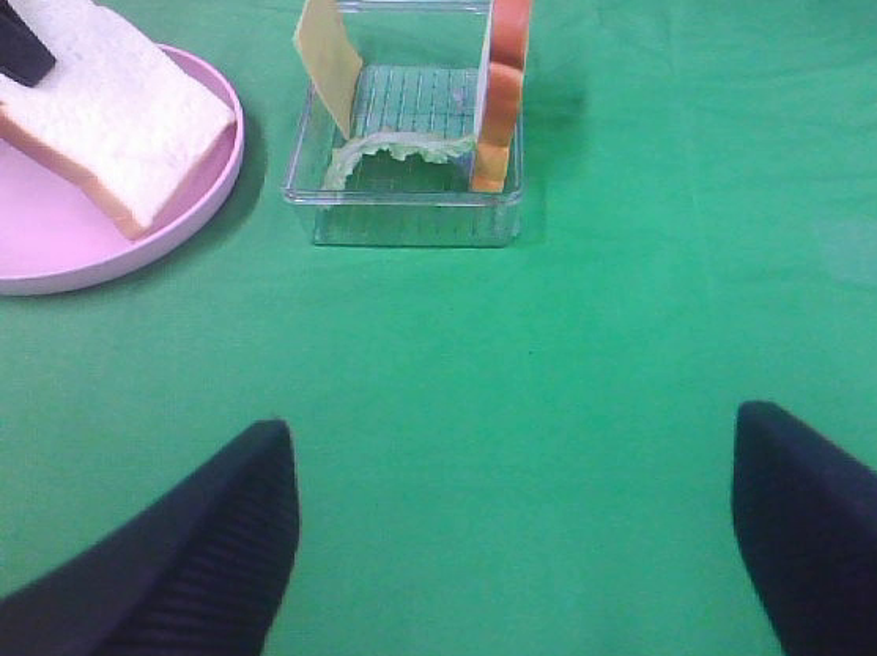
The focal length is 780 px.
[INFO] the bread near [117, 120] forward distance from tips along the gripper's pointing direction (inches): 14.3
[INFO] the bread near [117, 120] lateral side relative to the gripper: left
